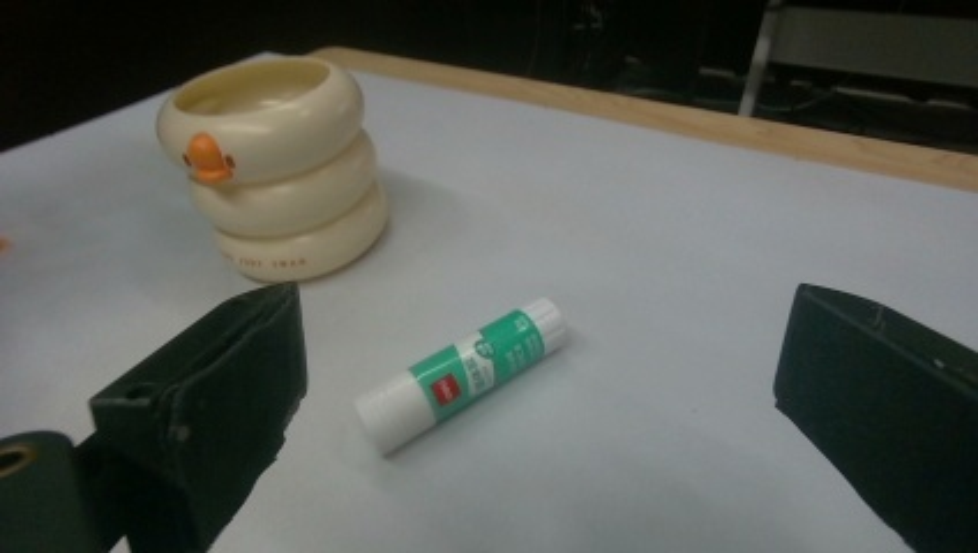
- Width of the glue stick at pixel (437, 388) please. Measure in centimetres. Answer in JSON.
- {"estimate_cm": 2.4}
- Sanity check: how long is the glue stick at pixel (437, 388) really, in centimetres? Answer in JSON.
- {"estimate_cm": 9.3}
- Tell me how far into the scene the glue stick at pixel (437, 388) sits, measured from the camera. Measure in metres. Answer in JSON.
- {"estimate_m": 0.199}
